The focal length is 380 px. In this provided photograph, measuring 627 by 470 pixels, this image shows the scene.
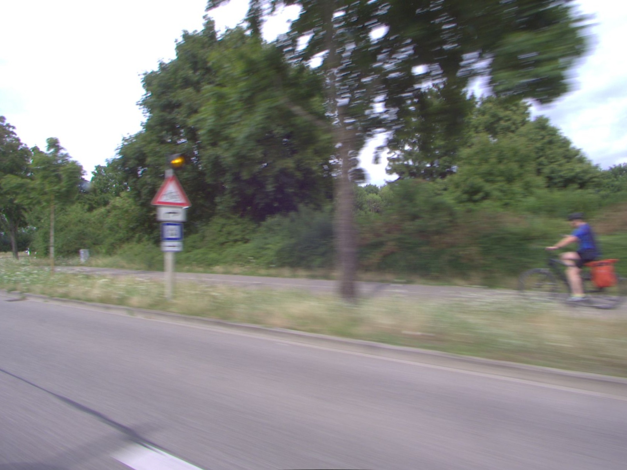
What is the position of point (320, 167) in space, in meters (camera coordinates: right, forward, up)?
(0.41, 21.31, 3.61)

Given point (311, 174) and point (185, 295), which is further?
point (311, 174)

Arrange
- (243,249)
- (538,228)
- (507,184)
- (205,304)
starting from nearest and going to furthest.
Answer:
1. (205,304)
2. (538,228)
3. (243,249)
4. (507,184)

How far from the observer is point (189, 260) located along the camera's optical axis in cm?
1871

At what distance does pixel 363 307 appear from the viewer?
21.3 feet

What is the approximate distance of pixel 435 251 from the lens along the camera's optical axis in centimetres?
1239

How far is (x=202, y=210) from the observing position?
25382 mm

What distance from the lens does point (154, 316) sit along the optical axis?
8.31 metres

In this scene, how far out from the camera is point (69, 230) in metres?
30.7

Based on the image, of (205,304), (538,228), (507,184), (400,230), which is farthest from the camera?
(507,184)

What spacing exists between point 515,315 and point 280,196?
12.4 m

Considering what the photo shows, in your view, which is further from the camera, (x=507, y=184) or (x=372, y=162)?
(x=507, y=184)

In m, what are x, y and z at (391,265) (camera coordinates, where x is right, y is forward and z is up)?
(2.64, 12.95, -0.99)

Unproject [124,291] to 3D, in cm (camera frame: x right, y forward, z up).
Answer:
(-482, 997, -138)

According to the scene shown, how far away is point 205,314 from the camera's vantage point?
7.71 meters

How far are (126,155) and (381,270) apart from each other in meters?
13.1

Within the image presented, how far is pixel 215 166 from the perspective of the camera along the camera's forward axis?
17.0 metres

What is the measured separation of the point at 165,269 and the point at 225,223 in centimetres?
384

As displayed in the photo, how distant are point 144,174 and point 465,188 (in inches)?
720

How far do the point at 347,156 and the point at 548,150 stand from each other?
24226mm

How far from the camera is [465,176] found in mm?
23877

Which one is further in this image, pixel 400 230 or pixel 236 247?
pixel 236 247

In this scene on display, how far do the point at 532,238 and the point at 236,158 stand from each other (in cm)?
913
